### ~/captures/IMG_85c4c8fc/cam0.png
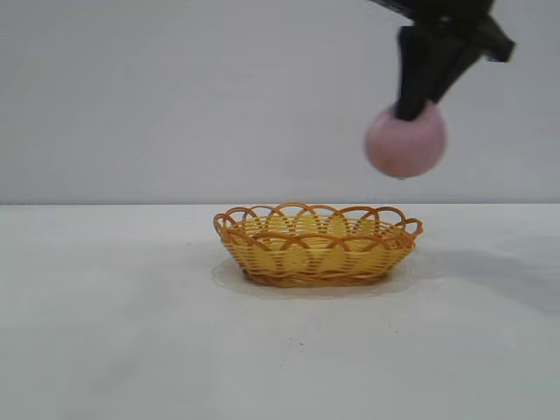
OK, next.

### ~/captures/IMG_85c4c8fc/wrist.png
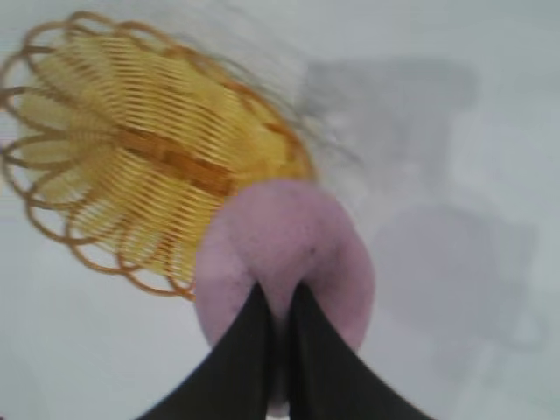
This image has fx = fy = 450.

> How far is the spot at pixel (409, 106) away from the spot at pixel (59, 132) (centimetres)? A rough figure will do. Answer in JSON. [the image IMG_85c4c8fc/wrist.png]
{"value_cm": 19}
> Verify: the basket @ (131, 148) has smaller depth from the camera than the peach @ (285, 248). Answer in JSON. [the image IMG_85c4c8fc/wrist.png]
{"value": false}
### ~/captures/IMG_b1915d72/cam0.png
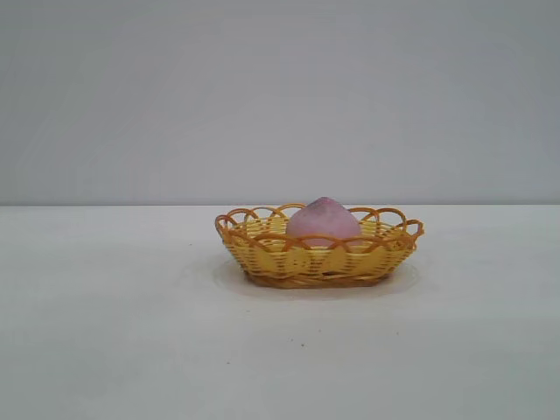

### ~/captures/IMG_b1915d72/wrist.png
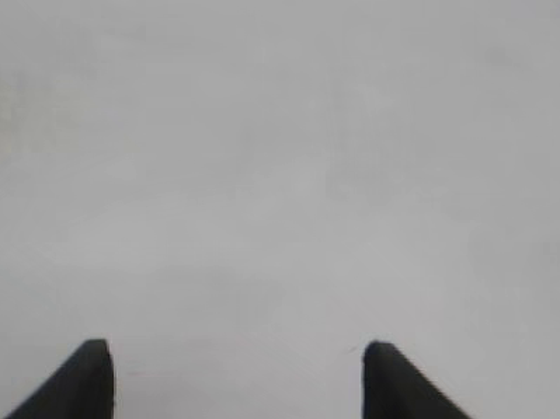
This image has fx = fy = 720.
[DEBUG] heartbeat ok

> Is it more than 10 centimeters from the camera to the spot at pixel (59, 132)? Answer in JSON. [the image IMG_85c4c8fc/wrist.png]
{"value": true}
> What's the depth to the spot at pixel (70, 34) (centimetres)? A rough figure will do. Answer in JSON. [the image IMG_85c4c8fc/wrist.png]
{"value_cm": 22}
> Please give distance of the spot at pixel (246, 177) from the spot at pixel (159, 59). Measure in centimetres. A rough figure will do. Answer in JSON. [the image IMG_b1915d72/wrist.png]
{"value_cm": 13}
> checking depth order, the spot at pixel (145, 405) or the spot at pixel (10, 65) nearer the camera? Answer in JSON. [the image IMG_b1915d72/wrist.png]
{"value": "spot at pixel (145, 405)"}
